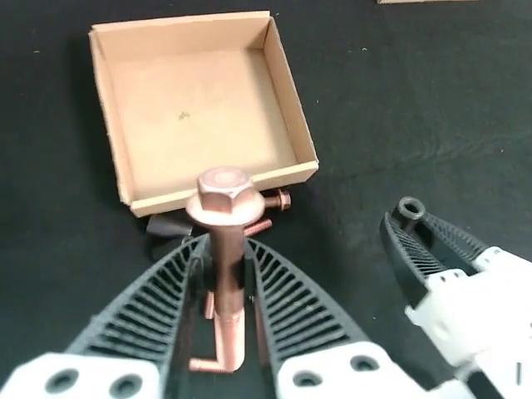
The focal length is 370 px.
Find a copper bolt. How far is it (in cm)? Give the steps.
Location: (281, 201)
Endpoints: (268, 197), (290, 202)
Size in the image = √((290 - 268)² + (202 - 197)²) = 23 px
True size ≈ 2.1 cm
Depth = focal length × true size / size in the image = 370 × 2.1 / 23 = 33.8 cm
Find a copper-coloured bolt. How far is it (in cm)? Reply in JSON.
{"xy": [228, 203], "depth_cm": 10.8}
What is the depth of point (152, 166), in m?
0.34
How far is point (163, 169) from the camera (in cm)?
34.1
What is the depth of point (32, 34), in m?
0.38
